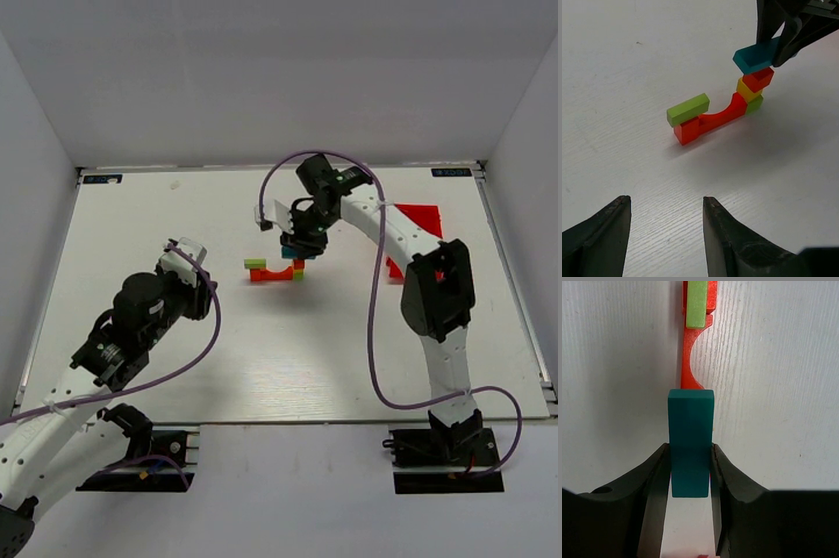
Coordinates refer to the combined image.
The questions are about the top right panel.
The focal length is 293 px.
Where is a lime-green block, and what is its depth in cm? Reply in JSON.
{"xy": [688, 108], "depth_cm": 33.2}
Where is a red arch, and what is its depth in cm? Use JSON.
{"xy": [715, 122], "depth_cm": 38.8}
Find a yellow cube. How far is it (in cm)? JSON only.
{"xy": [745, 87], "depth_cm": 37.5}
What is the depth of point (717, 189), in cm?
37.0
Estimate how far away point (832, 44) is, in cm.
45.3
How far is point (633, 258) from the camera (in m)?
0.341
